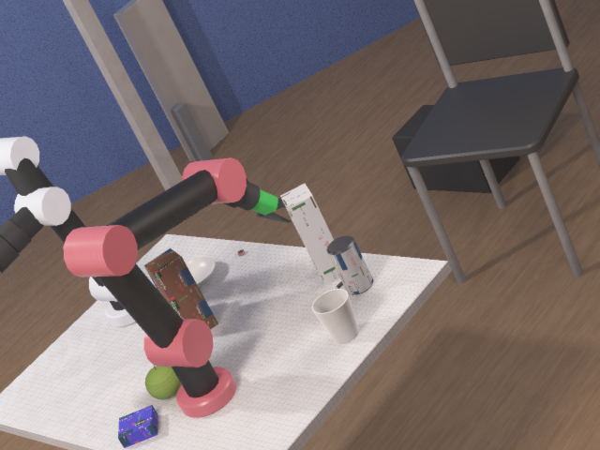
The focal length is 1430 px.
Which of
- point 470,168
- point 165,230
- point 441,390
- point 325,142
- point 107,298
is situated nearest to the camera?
point 165,230

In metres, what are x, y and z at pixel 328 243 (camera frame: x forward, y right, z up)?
(3.223, 0.065, -0.041)

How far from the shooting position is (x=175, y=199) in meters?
3.03

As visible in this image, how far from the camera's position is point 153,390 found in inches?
122.31

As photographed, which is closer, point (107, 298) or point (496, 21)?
point (107, 298)

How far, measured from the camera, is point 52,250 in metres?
5.67

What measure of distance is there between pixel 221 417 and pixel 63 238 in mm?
652

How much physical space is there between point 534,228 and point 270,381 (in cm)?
159.5

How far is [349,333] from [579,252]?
1369 millimetres

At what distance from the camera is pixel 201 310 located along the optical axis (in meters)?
3.29

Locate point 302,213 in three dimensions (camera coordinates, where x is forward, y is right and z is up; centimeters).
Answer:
(317.7, 0.5, 2.6)

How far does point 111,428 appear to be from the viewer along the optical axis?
3.14 m

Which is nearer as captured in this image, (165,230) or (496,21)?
(165,230)

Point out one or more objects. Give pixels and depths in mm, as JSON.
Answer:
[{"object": "cup", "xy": [337, 315], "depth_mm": 2992}]

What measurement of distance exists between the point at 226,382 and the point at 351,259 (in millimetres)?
386

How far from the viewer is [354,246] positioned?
3.13 m

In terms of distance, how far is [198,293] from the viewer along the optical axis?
10.732 feet

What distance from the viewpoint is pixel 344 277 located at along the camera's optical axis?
10.360 feet
